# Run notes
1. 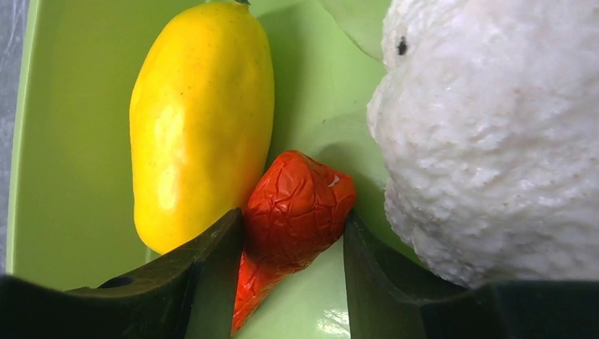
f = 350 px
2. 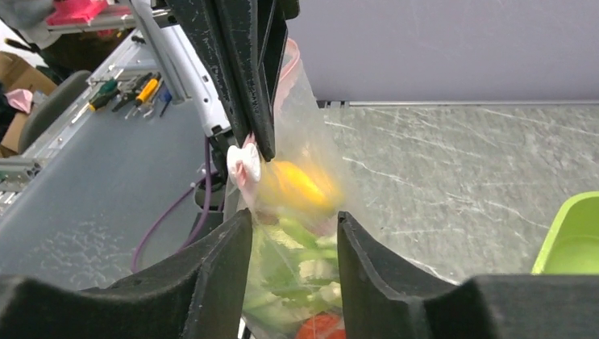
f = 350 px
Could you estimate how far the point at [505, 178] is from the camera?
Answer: Approximately 53.6 centimeters
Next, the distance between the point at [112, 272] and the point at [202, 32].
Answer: Approximately 48.6 centimeters
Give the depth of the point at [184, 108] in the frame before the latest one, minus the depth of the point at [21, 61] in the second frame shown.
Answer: -210.9 centimeters
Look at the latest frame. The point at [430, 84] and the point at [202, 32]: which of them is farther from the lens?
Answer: The point at [430, 84]
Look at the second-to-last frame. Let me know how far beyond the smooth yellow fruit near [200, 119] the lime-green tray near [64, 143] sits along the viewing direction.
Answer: Approximately 2.4 centimeters
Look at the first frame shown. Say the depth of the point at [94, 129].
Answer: Approximately 16.6 centimeters
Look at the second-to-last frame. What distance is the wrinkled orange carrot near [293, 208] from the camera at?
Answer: Approximately 12.6 centimeters
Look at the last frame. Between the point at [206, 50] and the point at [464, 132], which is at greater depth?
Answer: The point at [464, 132]
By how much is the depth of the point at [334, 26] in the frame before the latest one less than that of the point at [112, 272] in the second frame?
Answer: 36.4 centimeters
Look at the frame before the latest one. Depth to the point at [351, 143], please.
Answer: Approximately 14.9 centimeters
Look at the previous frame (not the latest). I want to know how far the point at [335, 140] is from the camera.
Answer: Approximately 15.4 centimeters
